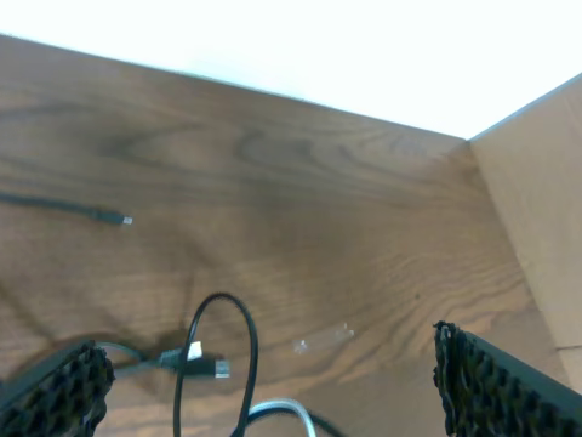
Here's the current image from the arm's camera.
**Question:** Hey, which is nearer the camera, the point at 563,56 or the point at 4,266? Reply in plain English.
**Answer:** The point at 4,266, it seems.

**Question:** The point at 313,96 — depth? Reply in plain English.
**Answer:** The camera is 54.3 cm from the point at 313,96.

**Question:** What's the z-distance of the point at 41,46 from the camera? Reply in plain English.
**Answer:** Roughly 34.2 cm from the viewpoint.

